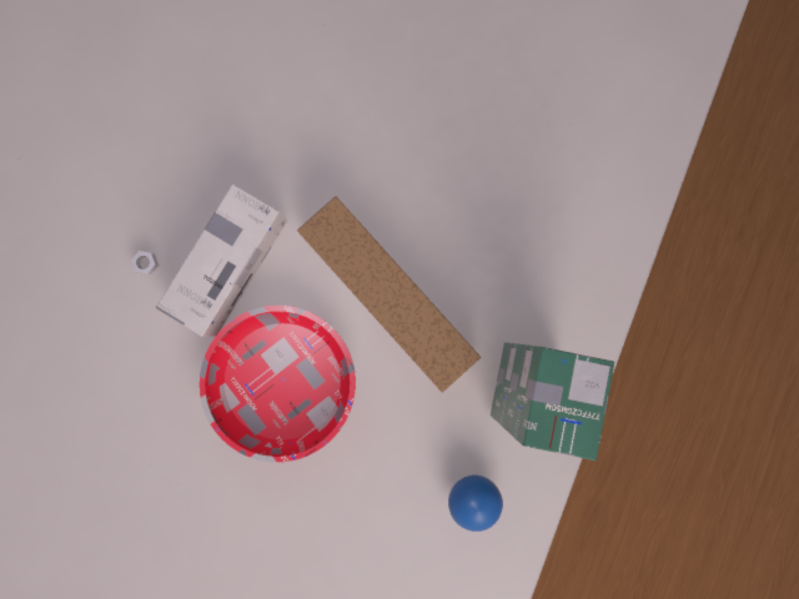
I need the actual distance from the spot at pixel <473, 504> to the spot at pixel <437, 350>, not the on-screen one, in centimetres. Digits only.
11.0
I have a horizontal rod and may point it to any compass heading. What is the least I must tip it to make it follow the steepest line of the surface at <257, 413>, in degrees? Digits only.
0
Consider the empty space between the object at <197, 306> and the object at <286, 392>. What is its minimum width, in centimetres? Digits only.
0.5
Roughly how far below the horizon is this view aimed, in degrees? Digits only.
87
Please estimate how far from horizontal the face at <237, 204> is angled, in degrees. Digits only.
0
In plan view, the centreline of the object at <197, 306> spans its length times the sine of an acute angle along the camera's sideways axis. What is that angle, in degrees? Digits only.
31
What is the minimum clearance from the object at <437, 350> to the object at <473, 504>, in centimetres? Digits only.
6.5
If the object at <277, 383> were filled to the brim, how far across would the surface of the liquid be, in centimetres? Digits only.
10.4
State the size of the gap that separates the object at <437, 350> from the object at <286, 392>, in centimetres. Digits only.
2.7
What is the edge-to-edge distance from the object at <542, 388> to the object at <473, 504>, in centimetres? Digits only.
4.2
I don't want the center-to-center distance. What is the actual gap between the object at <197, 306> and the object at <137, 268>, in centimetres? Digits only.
2.7
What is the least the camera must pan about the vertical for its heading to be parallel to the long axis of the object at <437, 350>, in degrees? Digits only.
42
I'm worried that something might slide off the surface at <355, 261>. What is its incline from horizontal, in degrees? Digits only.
0
